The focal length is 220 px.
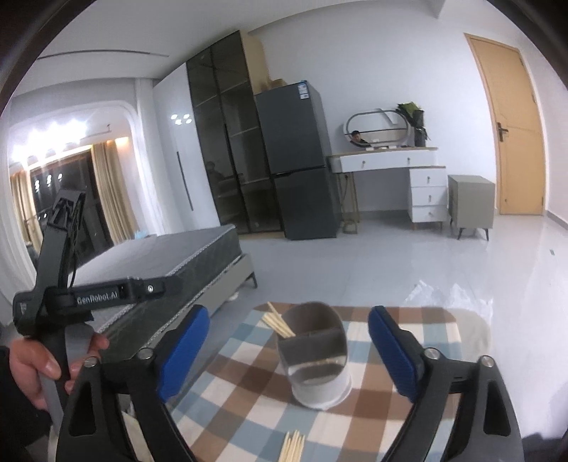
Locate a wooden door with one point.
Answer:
[511,124]

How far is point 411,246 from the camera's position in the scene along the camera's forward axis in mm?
1500

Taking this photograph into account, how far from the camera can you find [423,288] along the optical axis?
1.010 m

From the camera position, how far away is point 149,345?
67.2cm

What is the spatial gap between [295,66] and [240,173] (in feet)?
4.428

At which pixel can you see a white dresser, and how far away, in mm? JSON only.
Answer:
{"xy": [427, 196], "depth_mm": 1520}

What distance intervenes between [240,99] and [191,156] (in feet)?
2.928

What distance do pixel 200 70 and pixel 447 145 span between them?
268.8 centimetres

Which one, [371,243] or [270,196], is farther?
[270,196]

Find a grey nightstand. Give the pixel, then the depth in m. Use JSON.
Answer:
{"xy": [470, 203], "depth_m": 1.212}

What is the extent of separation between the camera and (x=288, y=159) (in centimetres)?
173.0

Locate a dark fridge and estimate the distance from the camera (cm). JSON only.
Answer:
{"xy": [295, 160], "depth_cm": 171.7}

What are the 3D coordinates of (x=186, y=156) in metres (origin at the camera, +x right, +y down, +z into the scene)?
(-1.212, -1.057, 2.207)

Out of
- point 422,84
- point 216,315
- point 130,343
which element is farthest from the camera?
point 422,84

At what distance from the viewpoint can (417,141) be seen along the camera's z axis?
64.04 inches

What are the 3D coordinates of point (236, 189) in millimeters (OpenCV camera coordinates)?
(-543, -586, 2163)

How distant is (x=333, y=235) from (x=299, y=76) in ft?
5.641

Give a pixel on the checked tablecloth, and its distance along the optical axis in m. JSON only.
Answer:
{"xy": [245, 398], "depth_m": 0.362}

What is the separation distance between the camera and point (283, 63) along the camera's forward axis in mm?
1771

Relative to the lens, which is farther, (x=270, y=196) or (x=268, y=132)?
(x=270, y=196)

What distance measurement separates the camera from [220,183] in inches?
86.62

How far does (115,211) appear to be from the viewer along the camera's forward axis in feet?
10.480

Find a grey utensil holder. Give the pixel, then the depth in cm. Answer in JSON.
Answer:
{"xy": [314, 355], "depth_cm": 33.6}
